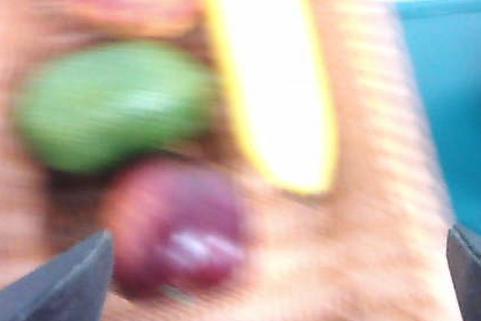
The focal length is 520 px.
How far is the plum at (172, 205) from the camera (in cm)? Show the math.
Real span ≈ 5.5 cm
Edge pixels: (166, 158), (185, 290)
Span in pixels = √((185 - 166)² + (290 - 158)²) = 133 px
Depth = focal length × real span / span in pixels = 520 × 5.5 / 133 = 21.5 cm
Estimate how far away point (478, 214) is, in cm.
30.0
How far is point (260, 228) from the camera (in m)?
0.267
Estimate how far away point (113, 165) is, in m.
0.234
